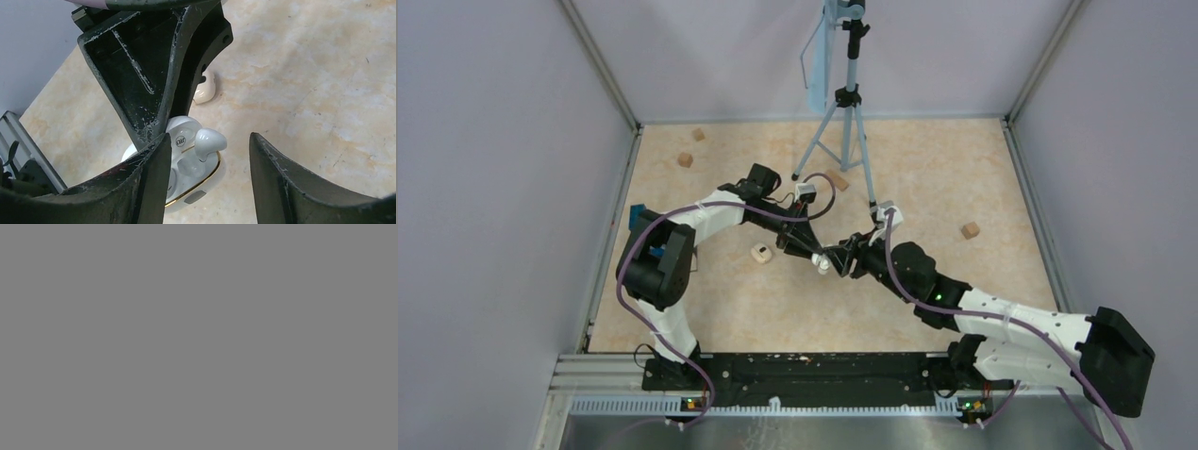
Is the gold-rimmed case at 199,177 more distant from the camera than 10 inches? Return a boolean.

False

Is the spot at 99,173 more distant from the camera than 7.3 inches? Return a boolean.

True

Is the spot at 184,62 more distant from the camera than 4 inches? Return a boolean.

True

